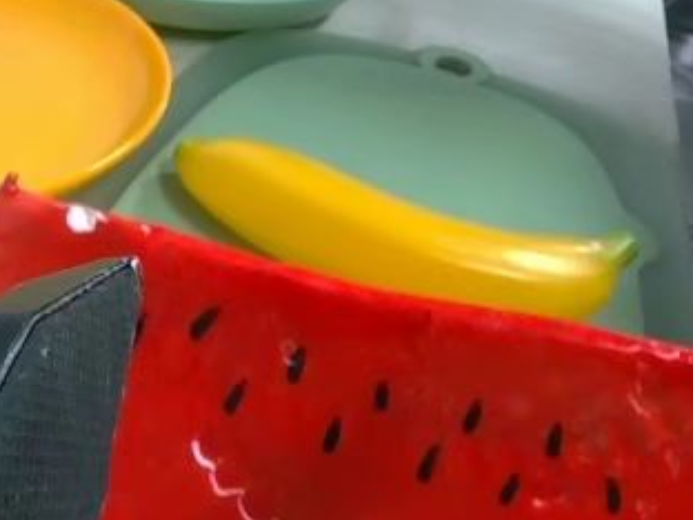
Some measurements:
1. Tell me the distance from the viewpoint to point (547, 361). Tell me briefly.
0.147 m, roughly.
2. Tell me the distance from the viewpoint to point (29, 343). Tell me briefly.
0.073 m, roughly.
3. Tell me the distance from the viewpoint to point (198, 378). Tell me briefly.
0.152 m, roughly.
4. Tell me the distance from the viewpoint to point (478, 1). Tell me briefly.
0.477 m, roughly.
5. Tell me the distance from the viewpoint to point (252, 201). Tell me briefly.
0.263 m, roughly.
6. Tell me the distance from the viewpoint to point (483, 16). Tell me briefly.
0.460 m, roughly.
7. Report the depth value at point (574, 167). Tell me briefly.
Roughly 0.348 m from the viewpoint.
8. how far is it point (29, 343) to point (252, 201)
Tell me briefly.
Around 0.191 m.
